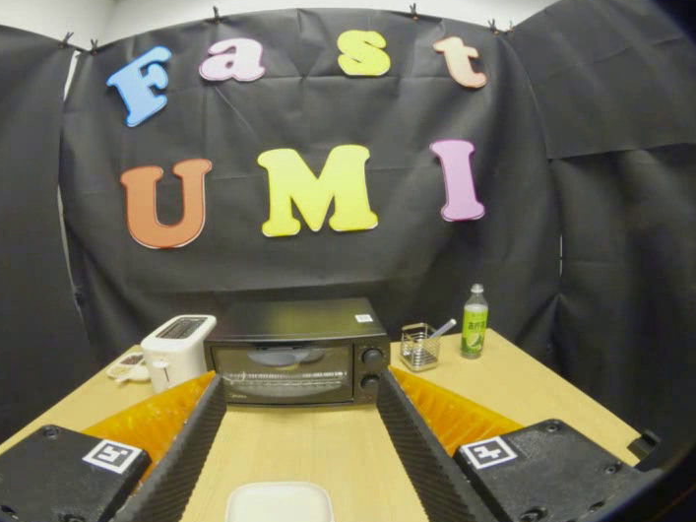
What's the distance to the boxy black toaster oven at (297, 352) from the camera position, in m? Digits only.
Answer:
0.50
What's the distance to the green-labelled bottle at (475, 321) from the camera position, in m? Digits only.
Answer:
0.70
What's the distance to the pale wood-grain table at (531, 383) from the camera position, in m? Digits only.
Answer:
0.55
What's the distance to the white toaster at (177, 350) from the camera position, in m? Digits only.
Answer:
0.51
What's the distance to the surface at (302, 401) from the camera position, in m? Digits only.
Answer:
0.54
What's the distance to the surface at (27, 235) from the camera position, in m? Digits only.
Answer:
0.60
